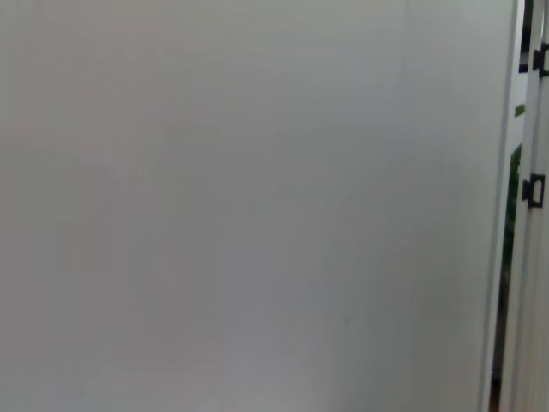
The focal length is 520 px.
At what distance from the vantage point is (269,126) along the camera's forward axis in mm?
532

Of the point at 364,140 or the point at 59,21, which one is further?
the point at 364,140

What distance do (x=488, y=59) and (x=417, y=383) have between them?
1.892 feet

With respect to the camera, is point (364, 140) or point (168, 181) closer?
point (168, 181)

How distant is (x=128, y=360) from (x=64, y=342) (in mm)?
62

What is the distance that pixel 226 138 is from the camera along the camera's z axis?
0.48 meters

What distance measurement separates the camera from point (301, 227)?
23.29 inches

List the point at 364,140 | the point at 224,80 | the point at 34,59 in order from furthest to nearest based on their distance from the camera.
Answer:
the point at 364,140, the point at 224,80, the point at 34,59

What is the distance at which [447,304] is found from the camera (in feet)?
3.10

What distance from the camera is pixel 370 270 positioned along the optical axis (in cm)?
72.2

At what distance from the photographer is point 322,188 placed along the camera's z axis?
0.62m

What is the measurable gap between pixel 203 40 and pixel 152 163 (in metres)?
0.11

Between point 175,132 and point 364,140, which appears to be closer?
point 175,132

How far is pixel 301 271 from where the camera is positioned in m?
0.60

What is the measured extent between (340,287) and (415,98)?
0.30m

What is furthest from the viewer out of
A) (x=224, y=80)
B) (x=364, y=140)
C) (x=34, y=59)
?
(x=364, y=140)

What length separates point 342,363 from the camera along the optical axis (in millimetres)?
691

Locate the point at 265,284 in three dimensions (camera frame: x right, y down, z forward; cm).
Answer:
(-0.3, 8.0, 55.1)

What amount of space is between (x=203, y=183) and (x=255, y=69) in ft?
0.40

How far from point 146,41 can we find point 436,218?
611 mm

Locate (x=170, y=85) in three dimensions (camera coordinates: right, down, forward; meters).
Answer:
(-0.080, -0.100, 0.425)

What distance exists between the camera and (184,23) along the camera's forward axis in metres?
0.42

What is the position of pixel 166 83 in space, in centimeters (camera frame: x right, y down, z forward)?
(-8.2, -10.1, 42.2)
